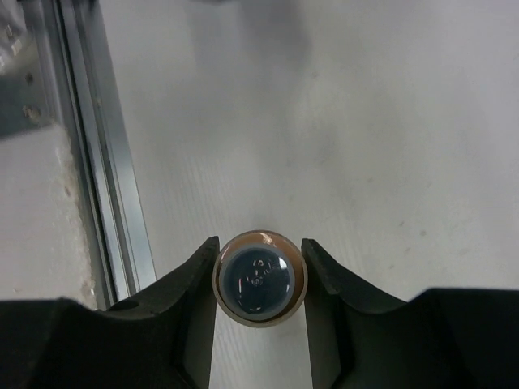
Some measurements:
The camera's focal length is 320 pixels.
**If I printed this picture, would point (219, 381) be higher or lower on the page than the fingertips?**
Lower

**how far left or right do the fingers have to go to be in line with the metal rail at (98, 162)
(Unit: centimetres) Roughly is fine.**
left: 12

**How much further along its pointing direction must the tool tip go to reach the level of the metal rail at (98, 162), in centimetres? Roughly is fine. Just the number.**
10

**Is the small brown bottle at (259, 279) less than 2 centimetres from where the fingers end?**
Nope

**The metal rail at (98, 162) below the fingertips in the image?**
Nope

